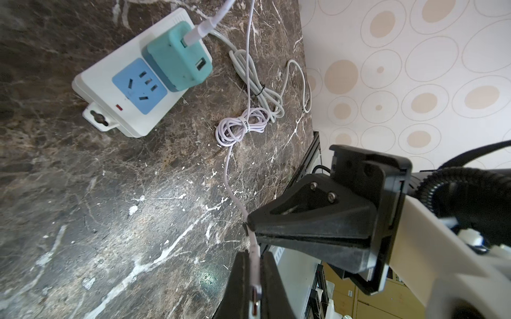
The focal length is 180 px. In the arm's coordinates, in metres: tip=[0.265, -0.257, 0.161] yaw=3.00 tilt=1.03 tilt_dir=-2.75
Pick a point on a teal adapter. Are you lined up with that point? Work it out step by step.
Teal adapter: pixel (180, 59)
Spot straight below the gripper: (131, 211)
Error right in the image: about 0.007 m
Error up in the image: about 0.124 m
Image right, in the arm's axes = (cos(yaw), sin(yaw)) = (cos(3.00), sin(3.00)) = (-0.990, 0.141)
Image up, in the arm's axes = (-sin(yaw), cos(yaw)) = (-0.141, -0.990)
Move = error right * image right + error up * image up = 0.007 * (-0.990, 0.141) + 0.124 * (-0.141, -0.990) = (-0.024, -0.122) m
New position = tip + move = (0.265, -0.257) + (-0.024, -0.122) = (0.241, -0.379) m
Length of the move = sqrt((-0.024)^2 + (-0.122)^2) = 0.124 m
Lined up (within 0.02 m)? 0.124 >= 0.02, so no
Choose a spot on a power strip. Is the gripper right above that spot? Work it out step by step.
Power strip: pixel (93, 83)
Spot straight below the gripper: (131, 211)
Error right in the image: about -0.036 m
Error up in the image: about 0.103 m
Image right, in the arm's axes = (cos(yaw), sin(yaw)) = (cos(3.00), sin(3.00)) = (-0.990, 0.141)
Image up, in the arm's axes = (-sin(yaw), cos(yaw)) = (-0.141, -0.990)
Move = error right * image right + error up * image up = -0.036 * (-0.990, 0.141) + 0.103 * (-0.141, -0.990) = (0.021, -0.107) m
New position = tip + move = (0.265, -0.257) + (0.021, -0.107) = (0.286, -0.364) m
Length of the move = sqrt(0.021^2 + (-0.107)^2) = 0.109 m
Lined up (within 0.02 m)? 0.109 >= 0.02, so no
